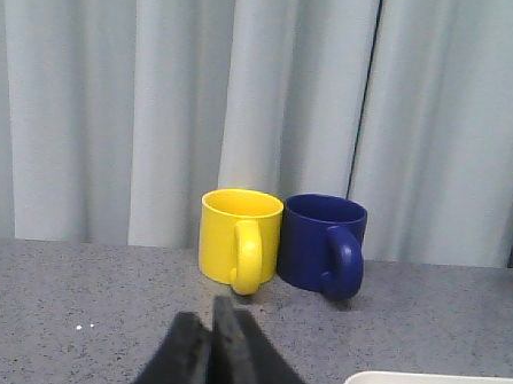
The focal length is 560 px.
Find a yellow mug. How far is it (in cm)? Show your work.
Pixel: (240, 219)
Edges: (200, 238), (278, 244)
Size in the image = sqrt((278 - 200)^2 + (244 - 238)^2) = 78 px
True size: about 8.4 cm
Depth = focal length * true size / size in the image = 560 * 8.4 / 78 = 60.3 cm
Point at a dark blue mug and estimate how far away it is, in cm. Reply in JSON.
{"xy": [321, 228], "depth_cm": 57.1}
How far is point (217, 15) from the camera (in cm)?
61.1
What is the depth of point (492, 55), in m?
0.601
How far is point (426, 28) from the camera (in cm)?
59.2
